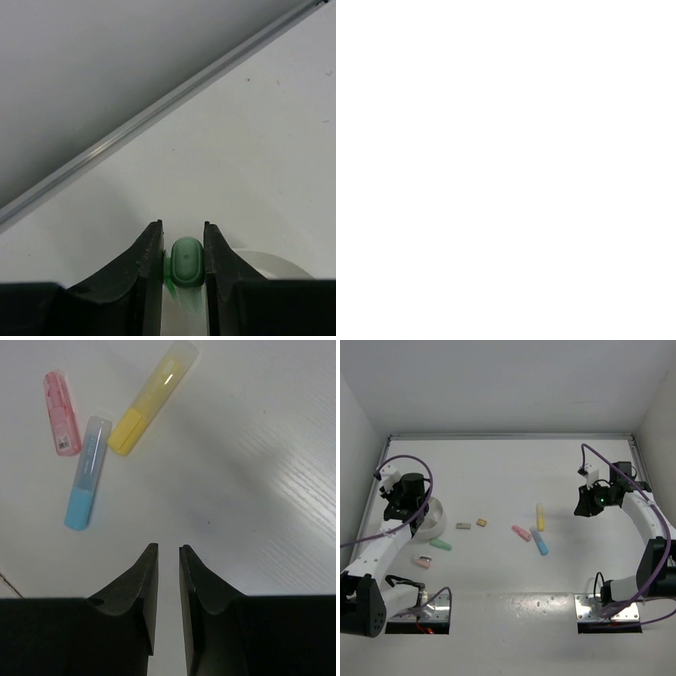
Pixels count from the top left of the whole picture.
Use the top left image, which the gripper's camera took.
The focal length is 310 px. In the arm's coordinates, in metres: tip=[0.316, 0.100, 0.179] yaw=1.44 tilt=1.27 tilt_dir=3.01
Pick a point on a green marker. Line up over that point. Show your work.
Green marker: pixel (186, 261)
Spot straight below the gripper: (188, 279)
Error right in the picture: about 0.000 m
Error up in the picture: about -0.018 m, after correcting for the viewing angle (in raw pixels, the point is above the landing spot)
Picture right, in the arm's axes = (cos(yaw), sin(yaw)) = (cos(1.44), sin(1.44)) = (0.130, 0.991)
Picture up, in the arm's axes = (-sin(yaw), cos(yaw)) = (-0.991, 0.130)
Move = error right * picture right + error up * picture up = 0.000 * (0.130, 0.991) + (-0.018) * (-0.991, 0.130) = (0.018, -0.002) m
New position = tip + move = (0.316, 0.100) + (0.018, -0.002) = (0.334, 0.098) m
Length of the move = sqrt(0.018^2 + (-0.002)^2) = 0.018 m
Lined up to begin with (within 0.02 m)? 0.018 < 0.02, so yes
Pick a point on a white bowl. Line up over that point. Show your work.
White bowl: pixel (278, 265)
Spot straight below the gripper: (188, 279)
Error right in the picture: about 0.067 m
Error up in the picture: about -0.001 m
Picture right, in the arm's axes = (cos(yaw), sin(yaw)) = (cos(1.44), sin(1.44)) = (0.130, 0.991)
Picture up, in the arm's axes = (-sin(yaw), cos(yaw)) = (-0.991, 0.130)
Move = error right * picture right + error up * picture up = 0.067 * (0.130, 0.991) + (-0.001) * (-0.991, 0.130) = (0.010, 0.066) m
New position = tip + move = (0.316, 0.100) + (0.010, 0.066) = (0.326, 0.166) m
Length of the move = sqrt(0.010^2 + 0.066^2) = 0.067 m
Lined up to begin with (within 0.02 m)? 0.067 >= 0.02, so no
